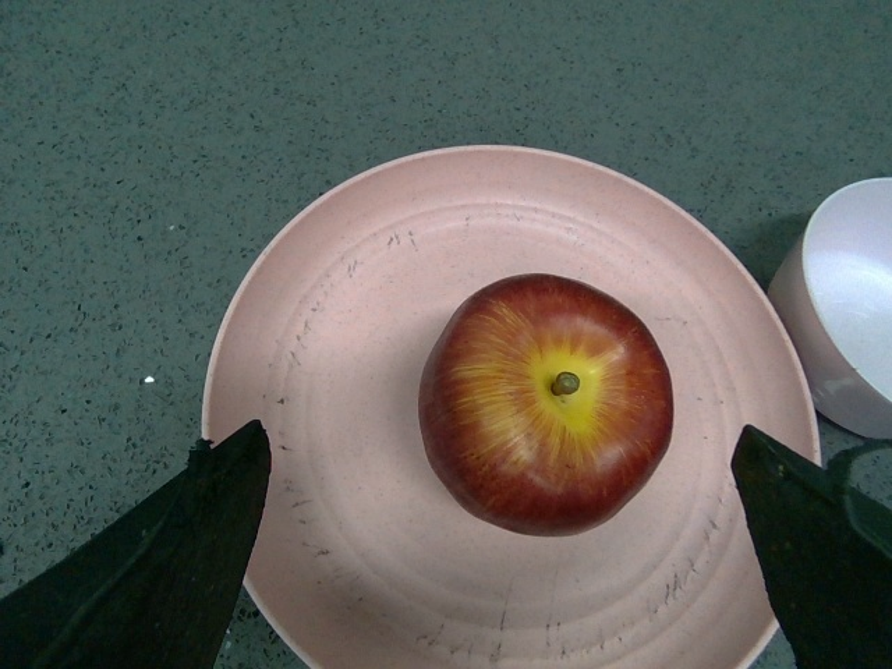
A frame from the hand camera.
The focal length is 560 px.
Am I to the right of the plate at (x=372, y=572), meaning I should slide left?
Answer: Yes.
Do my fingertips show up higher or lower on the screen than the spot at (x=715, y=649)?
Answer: Higher.
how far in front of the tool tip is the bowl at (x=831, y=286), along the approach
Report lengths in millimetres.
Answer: 159
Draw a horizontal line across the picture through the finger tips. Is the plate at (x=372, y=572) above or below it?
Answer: Below.
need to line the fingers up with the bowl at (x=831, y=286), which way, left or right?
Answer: right
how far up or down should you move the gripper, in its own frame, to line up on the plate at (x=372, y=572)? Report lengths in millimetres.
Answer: down 96
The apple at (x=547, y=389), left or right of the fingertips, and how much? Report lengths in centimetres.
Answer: right 1.7
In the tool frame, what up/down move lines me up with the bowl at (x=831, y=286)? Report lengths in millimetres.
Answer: down 40
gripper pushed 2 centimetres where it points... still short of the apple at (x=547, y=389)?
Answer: Yes.
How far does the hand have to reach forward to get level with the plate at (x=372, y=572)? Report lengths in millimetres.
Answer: 46
